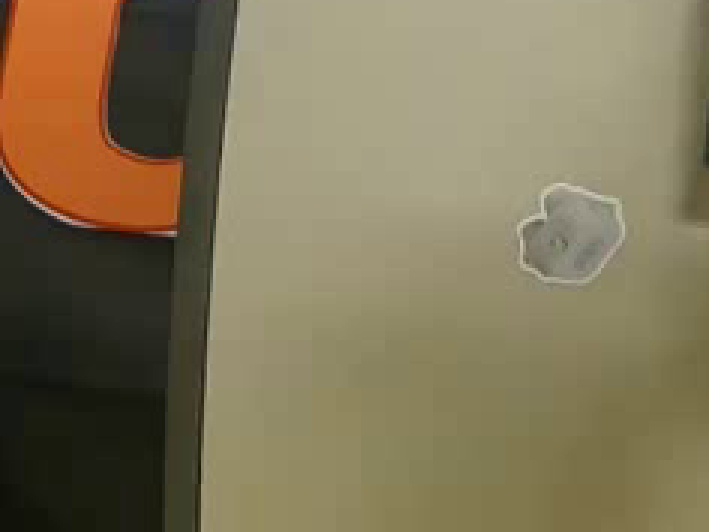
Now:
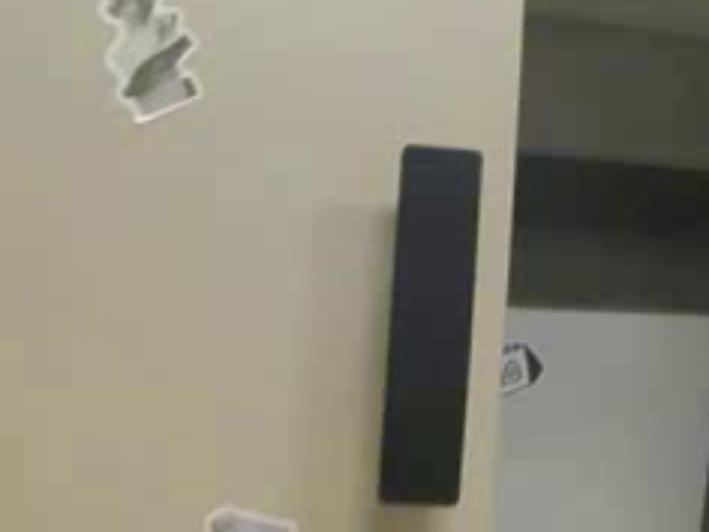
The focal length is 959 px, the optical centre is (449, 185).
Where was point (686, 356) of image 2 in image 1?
out of view
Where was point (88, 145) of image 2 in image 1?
out of view
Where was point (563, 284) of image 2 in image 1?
out of view
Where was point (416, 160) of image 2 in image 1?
out of view
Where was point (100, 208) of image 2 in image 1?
out of view
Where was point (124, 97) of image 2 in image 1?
out of view
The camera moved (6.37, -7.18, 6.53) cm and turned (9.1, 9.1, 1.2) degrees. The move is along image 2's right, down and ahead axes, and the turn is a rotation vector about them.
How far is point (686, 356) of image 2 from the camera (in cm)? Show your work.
In image 1: out of view, so can't triangulate
Depth ≈ 70.0 cm
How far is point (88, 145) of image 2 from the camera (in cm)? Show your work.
In image 1: out of view, so can't triangulate
Depth ≈ 32.9 cm
